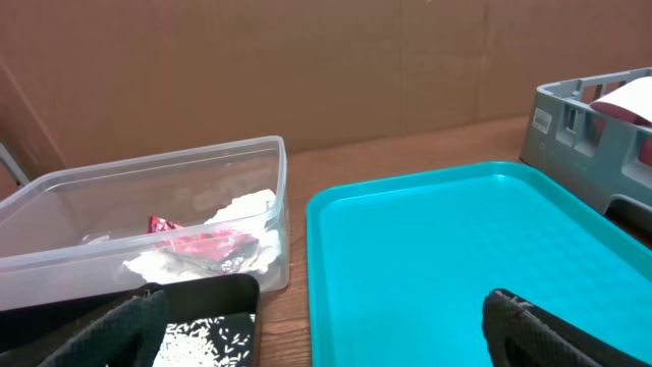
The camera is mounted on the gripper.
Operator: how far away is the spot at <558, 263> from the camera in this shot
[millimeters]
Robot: Somewhere near 309 millimeters.
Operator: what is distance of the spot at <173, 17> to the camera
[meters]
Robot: The spot at <173, 17> sits about 0.509 meters away.
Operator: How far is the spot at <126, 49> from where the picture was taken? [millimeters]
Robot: 531 millimeters, roughly.
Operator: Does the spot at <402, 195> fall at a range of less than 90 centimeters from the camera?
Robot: yes
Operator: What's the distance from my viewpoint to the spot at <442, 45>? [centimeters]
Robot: Maybe 55.4 centimeters.
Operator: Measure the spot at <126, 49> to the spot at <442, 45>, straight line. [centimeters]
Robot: I'd say 52.0 centimeters.
